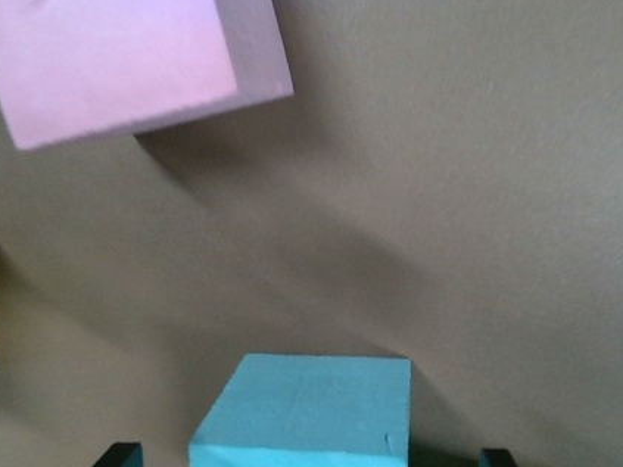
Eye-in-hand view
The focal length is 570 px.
**Camera-to-pixel (x=258, y=264) range? (in cm) Just the number.**
20.6

**Camera-to-pixel (x=545, y=318) range? (in cm) Just the number.**
19.1

**Camera-to-pixel (x=581, y=24) range? (in cm) Just the number.**
16.9

**Camera-to-pixel (x=514, y=49) range? (in cm) Just the number.**
17.4

**Camera-to-pixel (x=592, y=453) range? (in cm) Just the number.**
19.9

**Camera-to-pixel (x=134, y=142) range? (in cm) Just the number.**
20.4

**Tell me how far into the scene pixel (x=486, y=341) sits, measured from the camera. (in cm) Just the number.**
19.7

